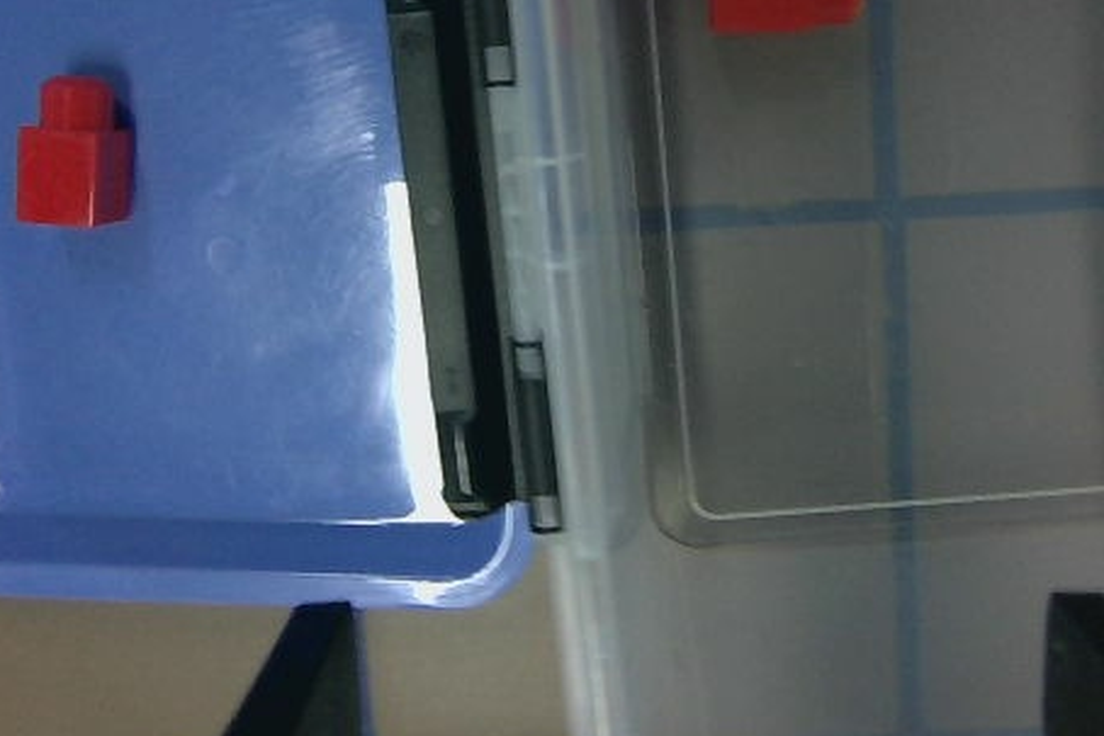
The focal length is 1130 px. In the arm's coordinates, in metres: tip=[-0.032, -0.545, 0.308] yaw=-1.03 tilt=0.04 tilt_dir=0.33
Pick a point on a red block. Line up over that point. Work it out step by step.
Red block: at (74, 156)
Going straight down, the gripper lands at: (638, 305)
Gap right in the picture: about -0.215 m
Gap up in the picture: about 0.064 m
Picture right, in the arm's axes = (cos(yaw), sin(yaw)) = (cos(-1.03), sin(-1.03)) = (0.515, -0.857)
Picture up, in the arm's axes = (-sin(yaw), cos(yaw)) = (0.857, 0.515)
Move = gap right * picture right + gap up * picture up = -0.215 * (0.515, -0.857) + 0.064 * (0.857, 0.515) = (-0.056, 0.217) m
Target = tip + move = (-0.032, -0.545) + (-0.056, 0.217) = (-0.088, -0.328) m
Distance to move = sqrt((-0.056)^2 + 0.217^2) = 0.224 m
Already lined up (within 0.02 m)? 0.224 >= 0.02, so no
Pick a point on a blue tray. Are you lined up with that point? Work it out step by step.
Blue tray: at (171, 404)
Going straight down, the gripper lands at: (638, 305)
Gap right in the picture: about -0.197 m
Gap up in the picture: about -0.041 m
Picture right, in the arm's axes = (cos(yaw), sin(yaw)) = (cos(-1.03), sin(-1.03)) = (0.515, -0.857)
Picture up, in the arm's axes = (-sin(yaw), cos(yaw)) = (0.857, 0.515)
Move = gap right * picture right + gap up * picture up = -0.197 * (0.515, -0.857) + (-0.041) * (0.857, 0.515) = (-0.137, 0.148) m
Target = tip + move = (-0.032, -0.545) + (-0.137, 0.148) = (-0.169, -0.397) m
Distance to move = sqrt((-0.137)^2 + 0.148^2) = 0.202 m
Lined up (within 0.02 m)? 0.202 >= 0.02, so no
